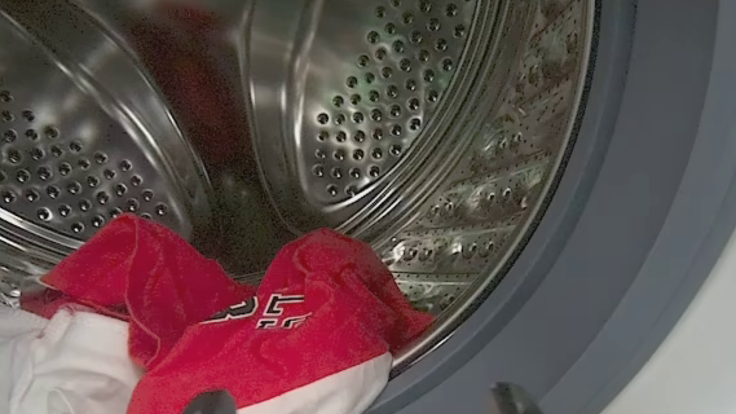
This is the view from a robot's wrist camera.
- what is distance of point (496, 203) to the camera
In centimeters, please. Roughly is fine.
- Depth: 47 centimeters.
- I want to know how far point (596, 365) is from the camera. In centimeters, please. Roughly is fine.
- About 21 centimeters.
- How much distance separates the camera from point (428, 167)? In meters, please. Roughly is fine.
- About 0.56 meters from the camera.
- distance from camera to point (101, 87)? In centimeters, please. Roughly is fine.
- It's about 49 centimeters away.
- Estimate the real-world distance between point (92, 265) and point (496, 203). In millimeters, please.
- I get 291 millimeters.
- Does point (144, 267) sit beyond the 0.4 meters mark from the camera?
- nope
